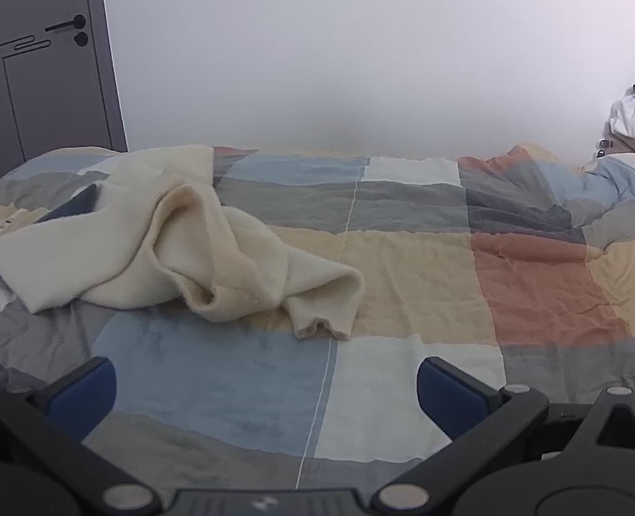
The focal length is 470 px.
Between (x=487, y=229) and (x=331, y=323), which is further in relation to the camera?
(x=487, y=229)

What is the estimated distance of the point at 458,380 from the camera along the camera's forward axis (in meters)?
0.12

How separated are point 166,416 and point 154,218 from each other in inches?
8.98

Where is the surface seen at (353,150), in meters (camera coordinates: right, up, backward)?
(0.113, 0.323, -1.404)

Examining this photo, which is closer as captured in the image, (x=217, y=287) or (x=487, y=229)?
(x=217, y=287)

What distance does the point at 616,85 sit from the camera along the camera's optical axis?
112.7cm

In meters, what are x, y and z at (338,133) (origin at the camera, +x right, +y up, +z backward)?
(0.065, 0.372, -1.386)

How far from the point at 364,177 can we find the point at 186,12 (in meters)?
0.88

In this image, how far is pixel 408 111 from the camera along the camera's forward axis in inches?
51.58

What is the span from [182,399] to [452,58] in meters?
1.17

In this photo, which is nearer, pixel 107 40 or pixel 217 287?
pixel 217 287

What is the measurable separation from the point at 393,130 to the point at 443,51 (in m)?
0.28

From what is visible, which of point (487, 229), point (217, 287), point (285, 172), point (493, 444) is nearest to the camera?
point (493, 444)

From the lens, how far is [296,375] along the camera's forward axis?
1.441ft

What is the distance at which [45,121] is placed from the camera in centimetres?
153.8

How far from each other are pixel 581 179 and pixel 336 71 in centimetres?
77.2

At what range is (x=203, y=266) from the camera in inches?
18.66

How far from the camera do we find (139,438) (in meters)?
0.36

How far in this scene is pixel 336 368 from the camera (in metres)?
0.45

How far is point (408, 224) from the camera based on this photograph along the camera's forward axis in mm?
696

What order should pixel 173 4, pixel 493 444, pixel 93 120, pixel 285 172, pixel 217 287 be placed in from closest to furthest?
pixel 493 444 < pixel 217 287 < pixel 285 172 < pixel 173 4 < pixel 93 120

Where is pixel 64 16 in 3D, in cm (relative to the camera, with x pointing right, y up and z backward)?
(-86.0, 84.6, -131.5)

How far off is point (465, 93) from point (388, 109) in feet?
0.76
